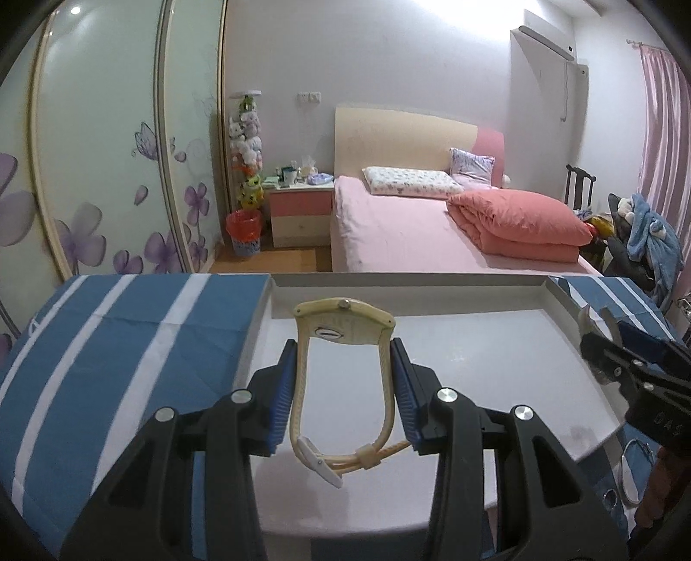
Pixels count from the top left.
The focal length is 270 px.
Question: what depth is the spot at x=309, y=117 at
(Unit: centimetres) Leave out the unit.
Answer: 171.1

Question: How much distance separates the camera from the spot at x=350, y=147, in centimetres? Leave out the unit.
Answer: 180.7

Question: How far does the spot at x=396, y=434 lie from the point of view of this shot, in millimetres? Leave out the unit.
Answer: 149

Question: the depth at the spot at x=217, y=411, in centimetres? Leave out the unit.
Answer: 6.4

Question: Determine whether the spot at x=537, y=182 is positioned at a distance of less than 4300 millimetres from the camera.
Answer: Yes

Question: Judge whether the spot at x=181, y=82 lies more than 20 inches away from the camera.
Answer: Yes

